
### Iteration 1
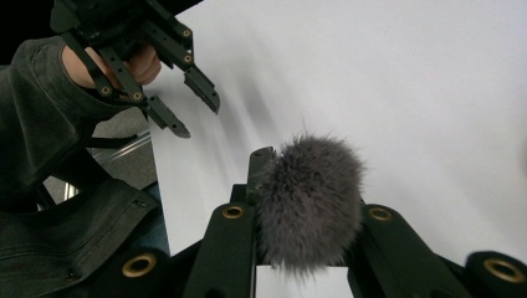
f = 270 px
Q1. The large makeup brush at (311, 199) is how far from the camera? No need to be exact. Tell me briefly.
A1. Looks like 7 centimeters.

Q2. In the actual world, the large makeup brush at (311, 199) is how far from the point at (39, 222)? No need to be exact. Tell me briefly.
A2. 45 centimeters

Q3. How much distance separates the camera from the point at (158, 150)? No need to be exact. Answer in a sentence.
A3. That's 32 centimeters.

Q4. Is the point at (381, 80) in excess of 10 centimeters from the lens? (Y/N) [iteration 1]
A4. Y

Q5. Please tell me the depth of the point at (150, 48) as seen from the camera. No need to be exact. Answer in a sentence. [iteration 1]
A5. It's about 25 centimeters away.


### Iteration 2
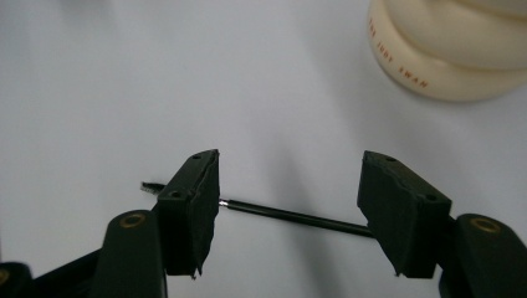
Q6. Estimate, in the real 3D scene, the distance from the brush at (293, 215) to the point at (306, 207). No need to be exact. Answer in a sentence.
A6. The distance is about 1 centimeter.

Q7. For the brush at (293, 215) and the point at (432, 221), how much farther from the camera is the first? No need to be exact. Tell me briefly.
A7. Around 9 centimeters, I think.


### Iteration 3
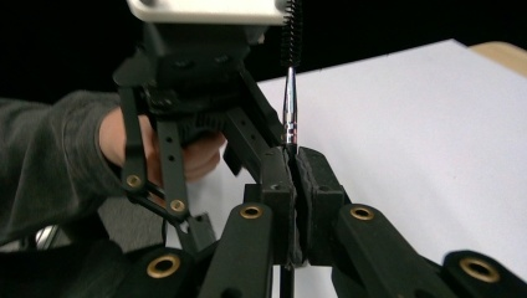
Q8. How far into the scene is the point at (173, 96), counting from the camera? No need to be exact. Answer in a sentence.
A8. It's about 15 centimeters away.

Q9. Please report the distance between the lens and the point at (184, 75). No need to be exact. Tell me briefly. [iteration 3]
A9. Somewhere near 15 centimeters.

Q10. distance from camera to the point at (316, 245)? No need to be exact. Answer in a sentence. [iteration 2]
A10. It's 15 centimeters away.

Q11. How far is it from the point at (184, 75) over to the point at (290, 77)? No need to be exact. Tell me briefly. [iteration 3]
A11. Somewhere around 7 centimeters.

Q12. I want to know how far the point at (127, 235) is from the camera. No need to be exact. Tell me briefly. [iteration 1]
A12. Maybe 34 centimeters.

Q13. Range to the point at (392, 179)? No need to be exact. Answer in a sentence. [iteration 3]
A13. The depth is 29 centimeters.

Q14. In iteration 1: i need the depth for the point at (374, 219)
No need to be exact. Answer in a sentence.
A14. That's 7 centimeters.

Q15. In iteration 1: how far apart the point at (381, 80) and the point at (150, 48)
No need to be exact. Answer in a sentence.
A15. It's about 23 centimeters.

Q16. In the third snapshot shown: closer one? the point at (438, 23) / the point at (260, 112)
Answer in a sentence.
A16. That's the point at (260, 112).

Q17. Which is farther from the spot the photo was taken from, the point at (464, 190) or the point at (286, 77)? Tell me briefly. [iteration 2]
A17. Looks like the point at (286, 77).

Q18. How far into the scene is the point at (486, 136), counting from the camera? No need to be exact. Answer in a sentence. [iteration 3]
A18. It's about 31 centimeters away.

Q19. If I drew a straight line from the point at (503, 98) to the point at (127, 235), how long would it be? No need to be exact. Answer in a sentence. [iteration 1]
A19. I get 42 centimeters.

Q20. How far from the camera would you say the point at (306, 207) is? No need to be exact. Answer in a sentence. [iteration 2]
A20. It's about 16 centimeters away.

